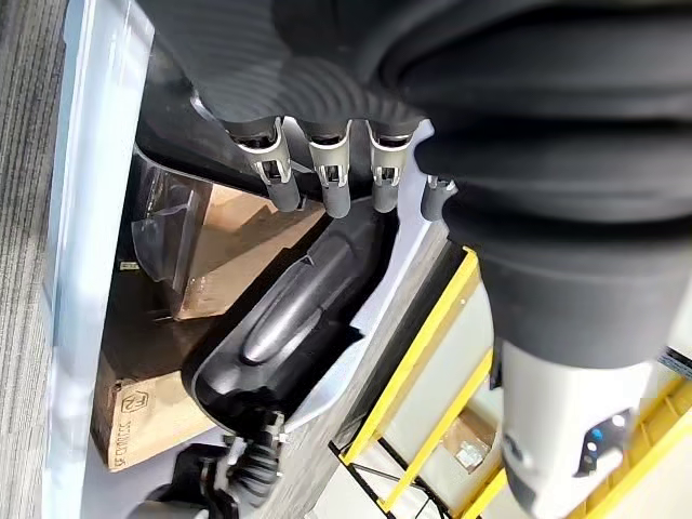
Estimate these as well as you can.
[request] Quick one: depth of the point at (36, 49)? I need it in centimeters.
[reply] Estimated at 42.8 cm.
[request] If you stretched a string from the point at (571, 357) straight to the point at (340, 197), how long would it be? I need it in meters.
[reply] Close to 0.140 m.
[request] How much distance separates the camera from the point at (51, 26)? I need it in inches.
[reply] Its depth is about 16.9 in.
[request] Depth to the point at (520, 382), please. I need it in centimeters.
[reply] The camera is 6.8 cm from the point at (520, 382).
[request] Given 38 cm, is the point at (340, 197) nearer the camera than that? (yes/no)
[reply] yes
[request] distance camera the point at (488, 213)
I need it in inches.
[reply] Looks like 2.4 in.
